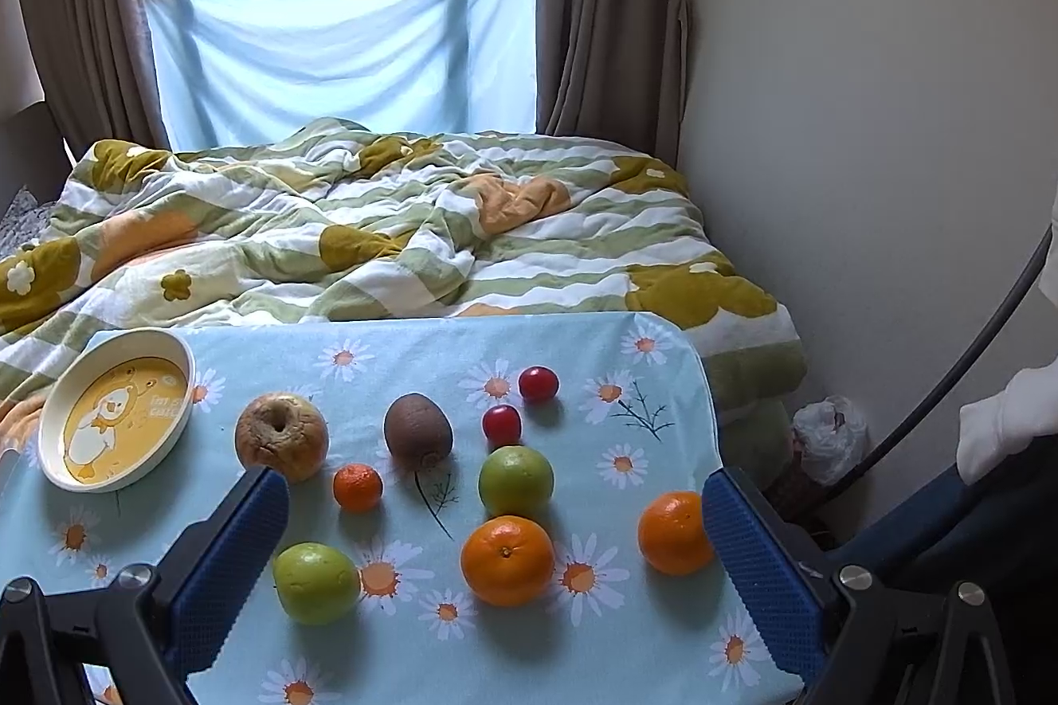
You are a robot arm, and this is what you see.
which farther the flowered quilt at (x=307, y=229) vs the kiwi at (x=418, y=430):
the flowered quilt
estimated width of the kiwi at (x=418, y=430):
48 mm
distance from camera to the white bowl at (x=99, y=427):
361 mm
